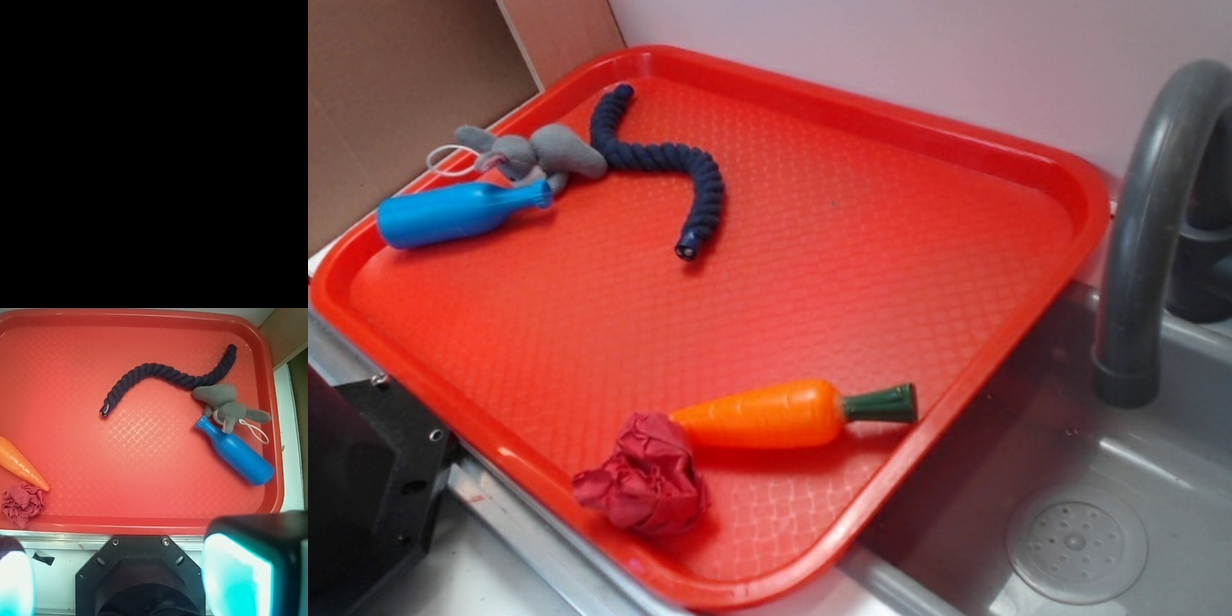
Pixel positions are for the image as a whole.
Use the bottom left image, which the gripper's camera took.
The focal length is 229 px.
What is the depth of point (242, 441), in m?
0.275
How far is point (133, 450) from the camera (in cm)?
29.7
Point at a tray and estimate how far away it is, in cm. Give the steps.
Pixel: (118, 518)
Edge pixels: (120, 534), (123, 309)
Apparent span = √((123 - 120)² + (534 - 309)²) = 225 px
True span ≈ 30.0 cm
Distance from the camera = focal length × true span / apparent span = 229 × 30.0 / 225 = 30.5 cm
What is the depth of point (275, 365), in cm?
30.6
